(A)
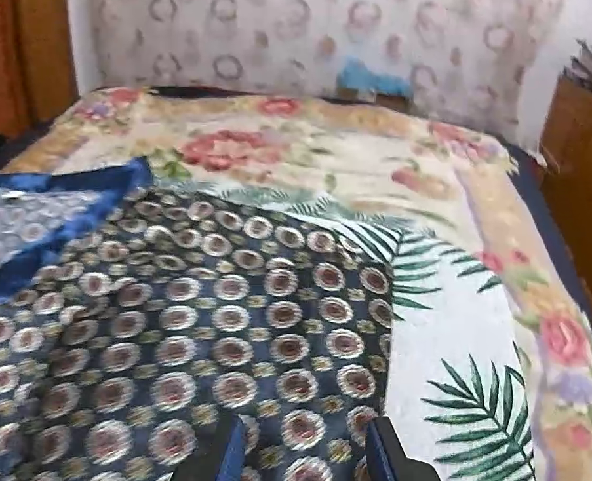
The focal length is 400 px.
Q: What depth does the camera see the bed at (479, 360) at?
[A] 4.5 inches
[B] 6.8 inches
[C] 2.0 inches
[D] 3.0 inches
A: [B] 6.8 inches
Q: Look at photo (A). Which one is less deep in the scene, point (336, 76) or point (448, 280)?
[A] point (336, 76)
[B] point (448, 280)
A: [B] point (448, 280)
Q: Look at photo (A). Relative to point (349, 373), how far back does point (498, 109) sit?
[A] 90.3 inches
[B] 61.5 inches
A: [B] 61.5 inches
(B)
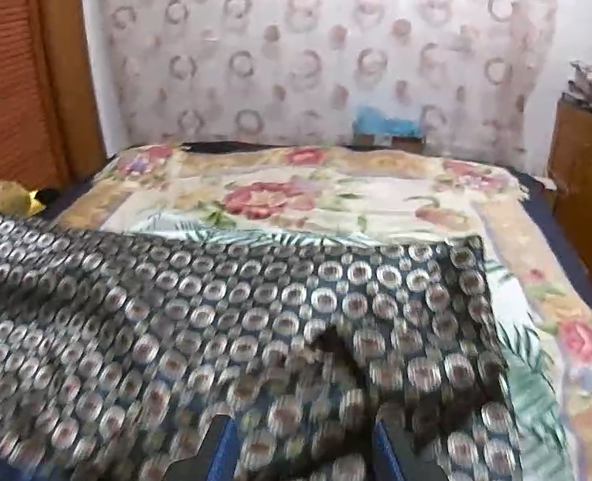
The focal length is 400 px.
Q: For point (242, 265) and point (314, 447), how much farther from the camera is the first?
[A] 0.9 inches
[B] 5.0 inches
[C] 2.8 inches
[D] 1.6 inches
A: [B] 5.0 inches
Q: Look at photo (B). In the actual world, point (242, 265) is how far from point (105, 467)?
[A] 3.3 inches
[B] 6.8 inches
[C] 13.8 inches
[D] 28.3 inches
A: [B] 6.8 inches
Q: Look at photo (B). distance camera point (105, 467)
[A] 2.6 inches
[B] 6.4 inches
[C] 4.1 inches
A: [B] 6.4 inches
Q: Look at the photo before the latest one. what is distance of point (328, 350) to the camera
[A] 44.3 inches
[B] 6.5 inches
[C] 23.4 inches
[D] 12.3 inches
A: [B] 6.5 inches
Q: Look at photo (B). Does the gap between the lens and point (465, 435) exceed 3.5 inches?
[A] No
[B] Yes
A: [B] Yes
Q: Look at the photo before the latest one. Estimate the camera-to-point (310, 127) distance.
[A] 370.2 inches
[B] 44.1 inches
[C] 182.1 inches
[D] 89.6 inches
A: [B] 44.1 inches
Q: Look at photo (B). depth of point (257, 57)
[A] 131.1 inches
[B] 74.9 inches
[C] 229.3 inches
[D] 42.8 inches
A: [B] 74.9 inches
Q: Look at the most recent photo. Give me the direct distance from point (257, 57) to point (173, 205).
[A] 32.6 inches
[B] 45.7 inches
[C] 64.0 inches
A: [B] 45.7 inches
